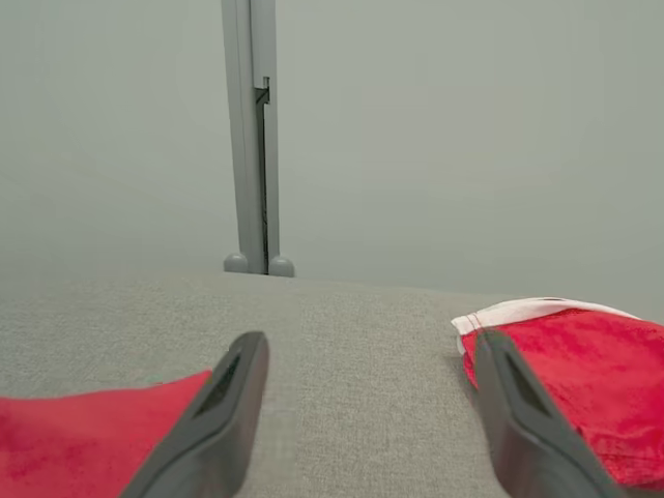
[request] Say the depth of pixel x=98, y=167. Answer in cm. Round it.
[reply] 80 cm.
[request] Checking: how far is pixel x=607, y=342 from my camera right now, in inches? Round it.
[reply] Roughly 12 in.
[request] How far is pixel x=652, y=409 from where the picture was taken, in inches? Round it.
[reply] Looks like 10 in.
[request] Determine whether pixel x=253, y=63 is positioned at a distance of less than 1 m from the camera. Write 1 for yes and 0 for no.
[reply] 1
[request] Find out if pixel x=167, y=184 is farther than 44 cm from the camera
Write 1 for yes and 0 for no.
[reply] 1
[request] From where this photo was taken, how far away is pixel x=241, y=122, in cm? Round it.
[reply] Around 76 cm.
